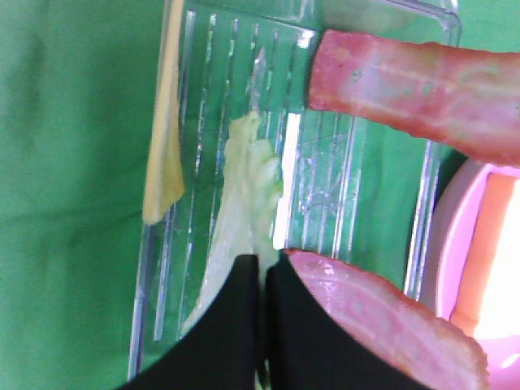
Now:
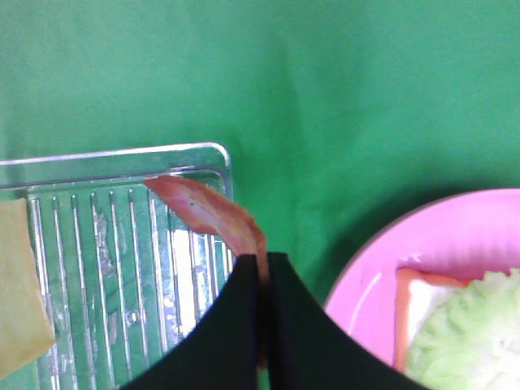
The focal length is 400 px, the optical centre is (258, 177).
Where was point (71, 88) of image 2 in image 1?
out of view
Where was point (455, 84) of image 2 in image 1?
out of view
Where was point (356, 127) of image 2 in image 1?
[486, 37]
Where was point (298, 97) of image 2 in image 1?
out of view
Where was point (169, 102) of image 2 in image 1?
out of view
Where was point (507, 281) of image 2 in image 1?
out of view
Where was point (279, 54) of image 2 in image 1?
out of view
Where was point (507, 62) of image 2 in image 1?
out of view
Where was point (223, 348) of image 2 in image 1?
on the gripper
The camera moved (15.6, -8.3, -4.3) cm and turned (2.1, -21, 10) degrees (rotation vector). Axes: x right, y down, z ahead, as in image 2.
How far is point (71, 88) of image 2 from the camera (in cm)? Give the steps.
Match in image 1: out of view, so can't triangulate
Depth ≈ 23.4 cm
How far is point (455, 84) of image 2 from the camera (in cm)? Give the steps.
Match in image 1: out of view, so can't triangulate
Depth ≈ 24.1 cm
